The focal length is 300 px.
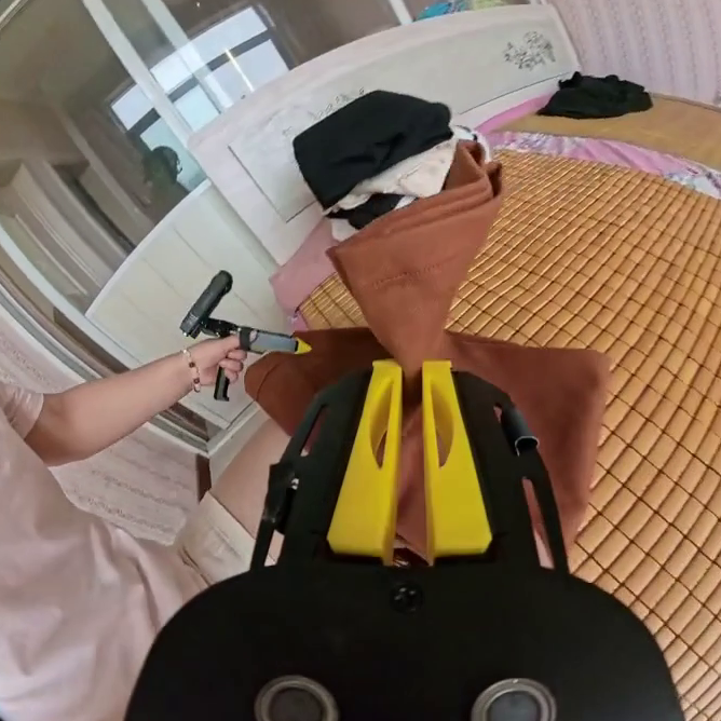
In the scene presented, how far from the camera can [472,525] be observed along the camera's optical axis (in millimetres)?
58

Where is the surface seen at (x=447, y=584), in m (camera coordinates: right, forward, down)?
(0.014, 0.044, 0.040)

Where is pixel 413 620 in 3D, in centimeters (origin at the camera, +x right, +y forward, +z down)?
(0.7, 3.9, 4.4)

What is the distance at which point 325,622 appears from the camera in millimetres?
41

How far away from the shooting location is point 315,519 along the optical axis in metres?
0.065

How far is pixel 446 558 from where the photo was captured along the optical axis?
55 millimetres

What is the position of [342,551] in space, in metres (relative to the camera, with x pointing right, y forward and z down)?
(-0.005, 0.059, 0.042)

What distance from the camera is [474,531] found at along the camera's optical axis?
5.7 cm

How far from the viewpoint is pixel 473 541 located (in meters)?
0.055

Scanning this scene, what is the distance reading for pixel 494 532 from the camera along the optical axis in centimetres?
5.6

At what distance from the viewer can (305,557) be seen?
0.057 metres

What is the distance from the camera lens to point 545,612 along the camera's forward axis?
3.5 centimetres
